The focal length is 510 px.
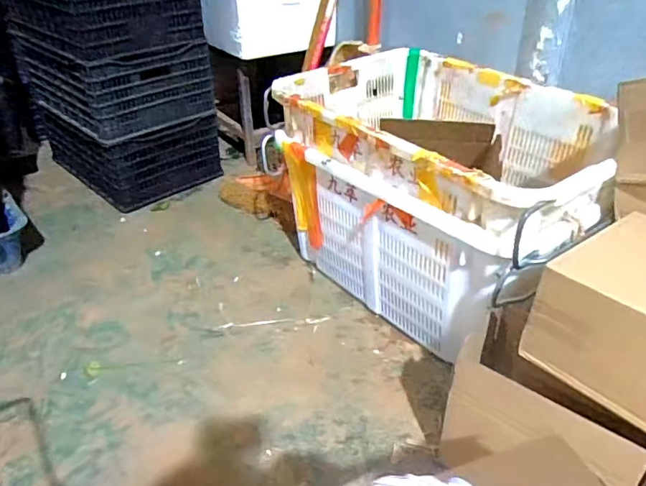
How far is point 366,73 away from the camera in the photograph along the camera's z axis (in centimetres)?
123.4

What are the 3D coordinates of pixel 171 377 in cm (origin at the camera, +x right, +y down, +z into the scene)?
(-29.6, 26.3, 100.1)

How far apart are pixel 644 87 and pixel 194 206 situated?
1.181 meters

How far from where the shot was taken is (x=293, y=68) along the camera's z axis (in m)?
1.585

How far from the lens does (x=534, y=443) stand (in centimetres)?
66.8

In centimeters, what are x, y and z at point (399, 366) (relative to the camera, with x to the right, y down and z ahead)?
(15.2, 24.5, 101.8)

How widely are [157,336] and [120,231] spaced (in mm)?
465

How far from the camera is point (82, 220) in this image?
1.421m

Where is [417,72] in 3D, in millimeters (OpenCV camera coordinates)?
(234, -422, 1266)

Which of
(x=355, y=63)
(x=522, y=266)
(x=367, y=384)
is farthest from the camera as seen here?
(x=355, y=63)

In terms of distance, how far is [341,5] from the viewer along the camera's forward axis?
1.597 m

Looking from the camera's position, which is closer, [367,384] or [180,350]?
[367,384]

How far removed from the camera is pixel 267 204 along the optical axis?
150.3cm

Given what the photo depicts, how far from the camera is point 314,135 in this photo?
106.9 cm

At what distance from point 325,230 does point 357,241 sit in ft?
0.344

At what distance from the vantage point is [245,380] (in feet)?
3.270

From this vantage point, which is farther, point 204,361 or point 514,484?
point 204,361

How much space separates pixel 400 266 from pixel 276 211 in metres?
0.594

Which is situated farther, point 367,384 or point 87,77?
point 87,77

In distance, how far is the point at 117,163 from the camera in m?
1.535

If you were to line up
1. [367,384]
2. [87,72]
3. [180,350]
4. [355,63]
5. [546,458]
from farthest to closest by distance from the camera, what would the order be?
[87,72], [355,63], [180,350], [367,384], [546,458]

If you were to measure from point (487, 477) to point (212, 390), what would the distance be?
534mm

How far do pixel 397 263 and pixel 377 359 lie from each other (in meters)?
0.201
